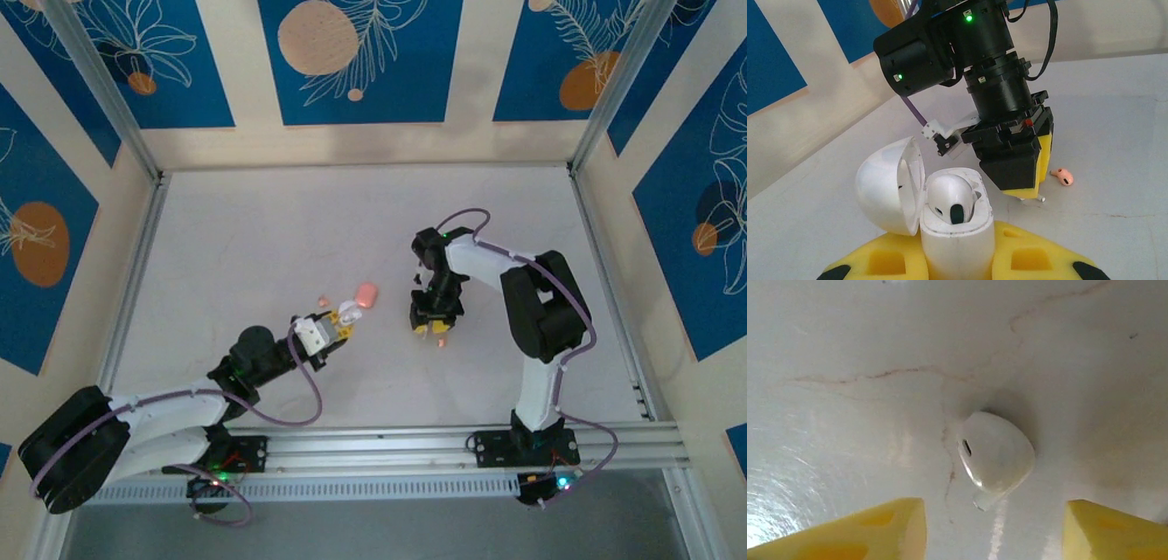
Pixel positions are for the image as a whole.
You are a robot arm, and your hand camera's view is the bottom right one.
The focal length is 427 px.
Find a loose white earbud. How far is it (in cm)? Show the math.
Position in the image: (996, 451)
Edges: (962, 420), (1014, 489)
Size in pixels = sqrt((1014 - 962)^2 + (489 - 420)^2) = 86 px
Real size ≈ 1.9 cm
Distance from the camera = focal length * real size / size in pixels = 427 * 1.9 / 86 = 9.4 cm
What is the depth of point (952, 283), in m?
0.07
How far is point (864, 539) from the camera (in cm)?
7.1
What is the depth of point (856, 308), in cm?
7.9
